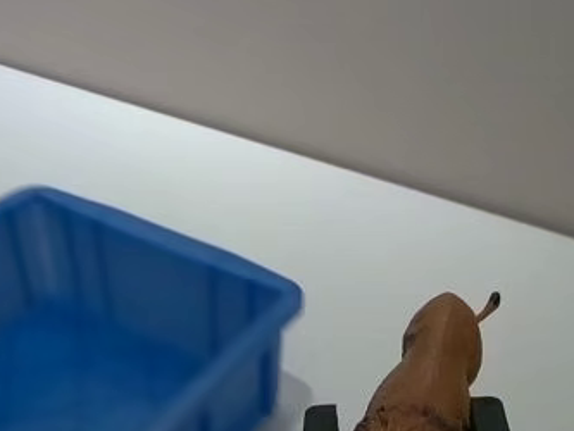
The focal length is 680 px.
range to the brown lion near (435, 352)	0.172 m
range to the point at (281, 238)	0.494 m
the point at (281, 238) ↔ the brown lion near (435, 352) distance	0.325 m
